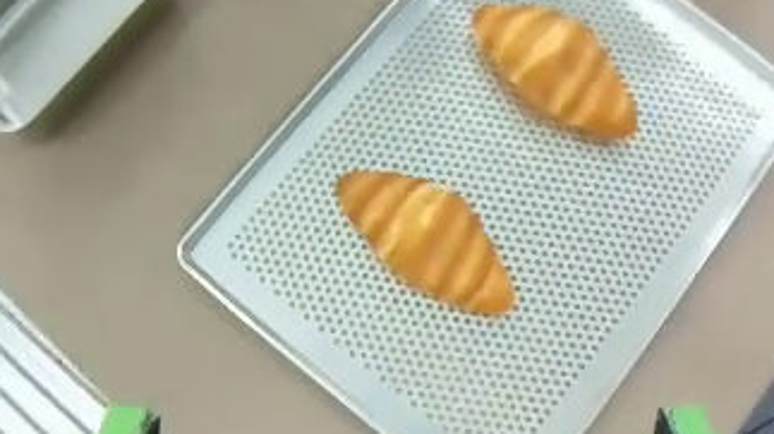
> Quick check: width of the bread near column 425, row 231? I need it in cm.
6.8 centimetres
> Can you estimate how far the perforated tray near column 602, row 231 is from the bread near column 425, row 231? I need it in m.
0.140 metres
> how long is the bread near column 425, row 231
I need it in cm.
13.8 centimetres
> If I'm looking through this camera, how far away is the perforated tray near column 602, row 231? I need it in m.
0.626 metres
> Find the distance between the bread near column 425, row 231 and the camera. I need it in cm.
57.7 centimetres
